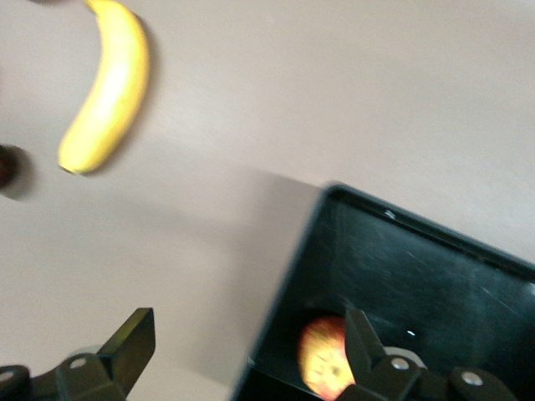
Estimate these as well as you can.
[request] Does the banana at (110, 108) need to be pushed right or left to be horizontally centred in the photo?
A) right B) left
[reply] A)
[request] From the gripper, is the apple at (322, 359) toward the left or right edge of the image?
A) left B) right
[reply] B)
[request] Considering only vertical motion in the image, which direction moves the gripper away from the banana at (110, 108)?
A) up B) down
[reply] B)
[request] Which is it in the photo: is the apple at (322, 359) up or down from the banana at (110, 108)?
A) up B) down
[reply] B)
